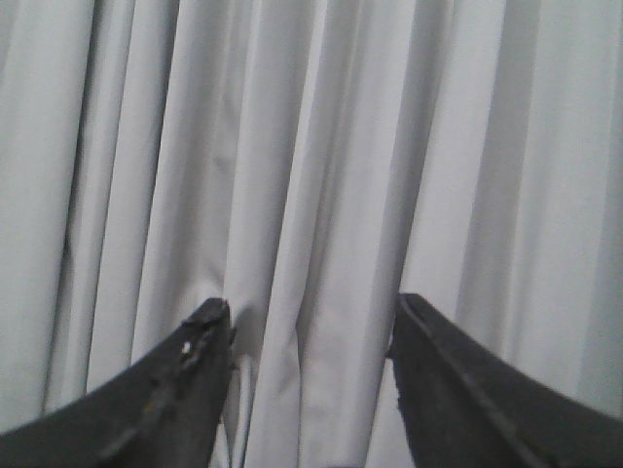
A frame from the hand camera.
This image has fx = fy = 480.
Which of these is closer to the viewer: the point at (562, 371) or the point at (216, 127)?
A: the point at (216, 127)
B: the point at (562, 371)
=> B
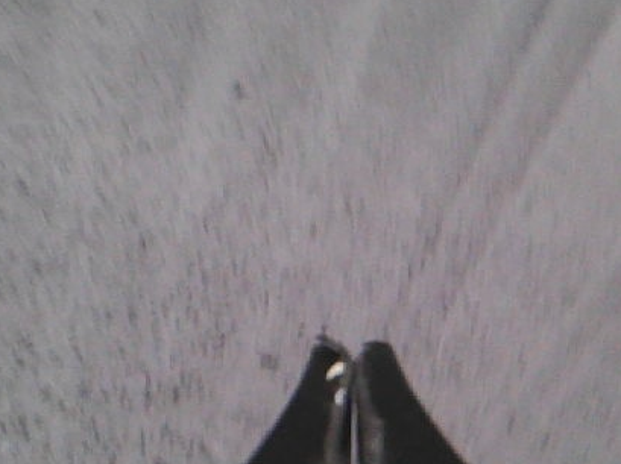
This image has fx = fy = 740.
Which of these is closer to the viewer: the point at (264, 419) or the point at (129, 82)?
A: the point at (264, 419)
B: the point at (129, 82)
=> A
